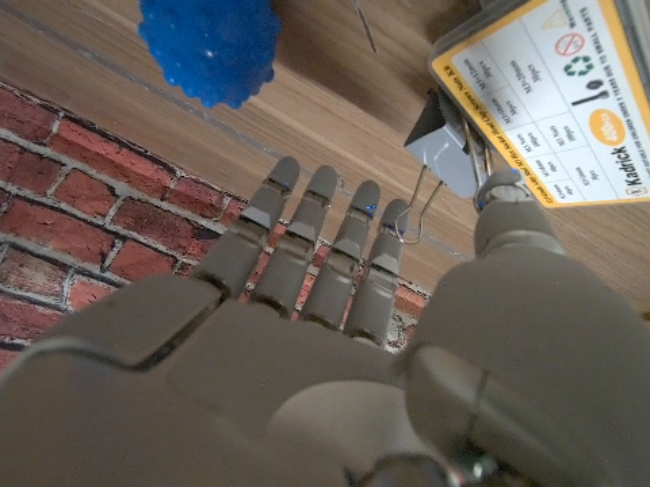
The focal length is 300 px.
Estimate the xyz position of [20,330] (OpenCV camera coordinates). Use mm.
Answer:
(-463, 124, 472)

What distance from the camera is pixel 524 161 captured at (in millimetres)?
161

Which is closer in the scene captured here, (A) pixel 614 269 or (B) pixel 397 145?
(B) pixel 397 145

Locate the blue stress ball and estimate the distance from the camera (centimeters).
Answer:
(211,49), 13.1 centimeters

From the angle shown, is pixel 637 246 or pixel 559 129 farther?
pixel 637 246

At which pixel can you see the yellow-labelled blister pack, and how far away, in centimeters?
(570, 92), 11.9 centimeters

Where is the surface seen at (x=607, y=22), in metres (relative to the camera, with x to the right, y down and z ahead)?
(0.091, -0.066, 0.096)

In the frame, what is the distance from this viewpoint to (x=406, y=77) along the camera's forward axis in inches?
6.33

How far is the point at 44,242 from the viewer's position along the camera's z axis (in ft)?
1.581

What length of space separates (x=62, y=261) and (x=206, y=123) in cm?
35.0

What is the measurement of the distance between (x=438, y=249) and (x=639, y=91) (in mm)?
285

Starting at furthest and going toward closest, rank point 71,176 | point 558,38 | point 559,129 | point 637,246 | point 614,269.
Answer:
point 71,176, point 614,269, point 637,246, point 559,129, point 558,38

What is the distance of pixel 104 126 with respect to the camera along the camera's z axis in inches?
19.28

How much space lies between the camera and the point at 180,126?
0.359 m

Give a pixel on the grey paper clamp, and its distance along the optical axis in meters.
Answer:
(442, 142), 0.145 meters

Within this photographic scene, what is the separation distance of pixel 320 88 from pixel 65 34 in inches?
9.68

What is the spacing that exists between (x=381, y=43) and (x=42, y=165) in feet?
1.975

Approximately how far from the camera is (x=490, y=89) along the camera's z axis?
0.436ft

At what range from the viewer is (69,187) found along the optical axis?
507mm

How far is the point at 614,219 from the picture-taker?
19.4cm
